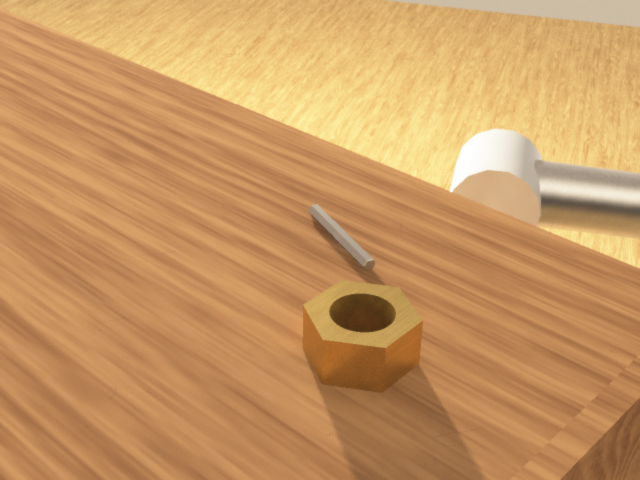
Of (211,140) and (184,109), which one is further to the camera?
(184,109)

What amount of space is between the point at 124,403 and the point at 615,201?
61.3 cm

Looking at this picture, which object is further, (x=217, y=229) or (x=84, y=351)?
(x=217, y=229)

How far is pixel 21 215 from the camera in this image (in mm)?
365

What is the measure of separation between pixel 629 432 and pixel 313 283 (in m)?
0.11

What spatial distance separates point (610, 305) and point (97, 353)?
17.2 centimetres

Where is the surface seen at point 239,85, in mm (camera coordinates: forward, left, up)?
(3920, 338, 649)

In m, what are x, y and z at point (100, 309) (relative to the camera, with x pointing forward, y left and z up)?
(0.312, 0.073, -0.023)

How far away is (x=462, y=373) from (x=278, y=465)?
6.8 centimetres

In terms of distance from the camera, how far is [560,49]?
4370 millimetres

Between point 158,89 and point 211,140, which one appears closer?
point 211,140

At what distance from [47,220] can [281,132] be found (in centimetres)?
12.2

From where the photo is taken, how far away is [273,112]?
3684 mm

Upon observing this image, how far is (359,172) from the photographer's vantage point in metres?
0.40

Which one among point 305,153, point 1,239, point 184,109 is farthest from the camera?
point 184,109

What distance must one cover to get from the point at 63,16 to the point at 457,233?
464.2cm

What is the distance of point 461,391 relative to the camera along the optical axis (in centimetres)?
27.9

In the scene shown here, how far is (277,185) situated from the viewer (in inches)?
15.36

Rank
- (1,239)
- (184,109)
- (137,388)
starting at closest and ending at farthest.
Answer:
1. (137,388)
2. (1,239)
3. (184,109)

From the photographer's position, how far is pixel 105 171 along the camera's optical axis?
398mm

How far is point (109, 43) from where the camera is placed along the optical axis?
14.224 feet

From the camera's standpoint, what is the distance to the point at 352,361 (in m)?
0.27

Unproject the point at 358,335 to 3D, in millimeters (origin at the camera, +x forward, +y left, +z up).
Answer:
(274, -11, -28)
